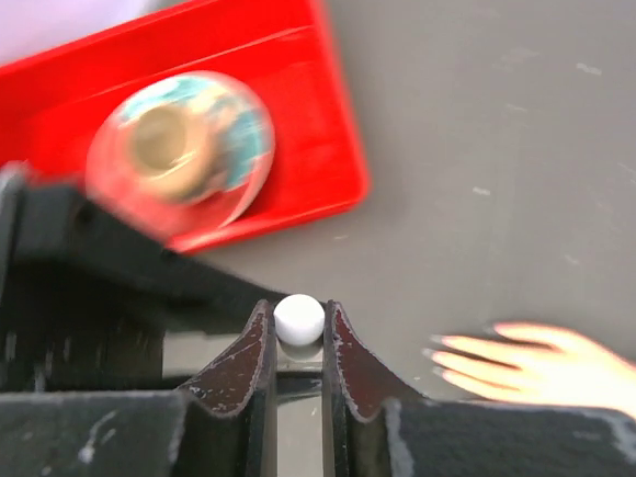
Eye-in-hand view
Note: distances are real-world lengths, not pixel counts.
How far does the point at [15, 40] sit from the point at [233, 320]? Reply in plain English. Roughly 600 mm.
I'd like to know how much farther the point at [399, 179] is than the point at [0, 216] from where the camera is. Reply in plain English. Just about 382 mm.
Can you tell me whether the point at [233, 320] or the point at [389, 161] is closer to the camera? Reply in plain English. Should be the point at [233, 320].
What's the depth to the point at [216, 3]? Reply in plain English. Roughly 495 mm from the viewpoint.
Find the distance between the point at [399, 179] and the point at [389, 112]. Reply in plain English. Estimated: 85 mm.
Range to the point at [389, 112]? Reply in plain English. 510 mm.
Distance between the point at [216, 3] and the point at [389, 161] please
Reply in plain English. Close to 268 mm.
